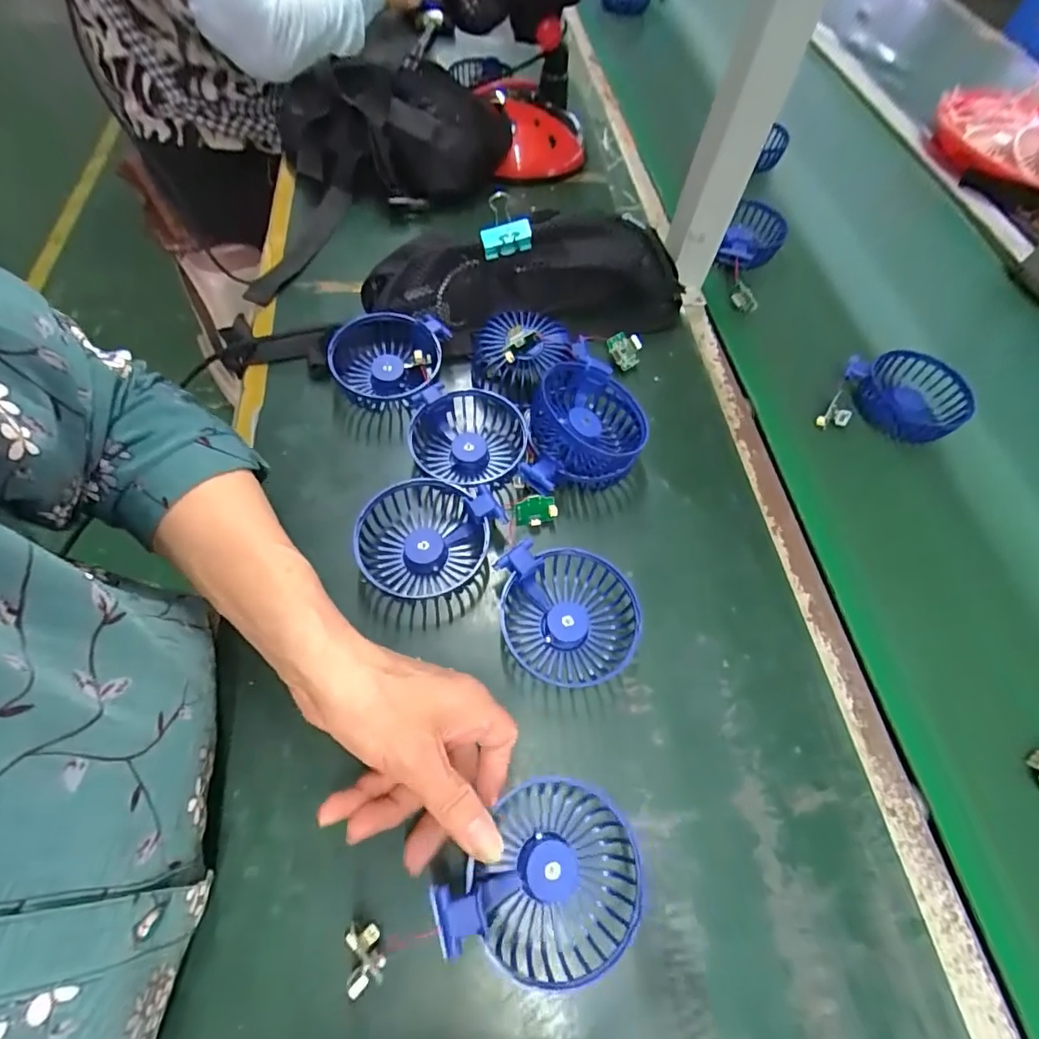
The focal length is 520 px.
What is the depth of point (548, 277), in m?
0.43
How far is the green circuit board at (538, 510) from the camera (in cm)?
38.0
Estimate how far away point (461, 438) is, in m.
0.40
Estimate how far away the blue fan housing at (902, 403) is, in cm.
46.6
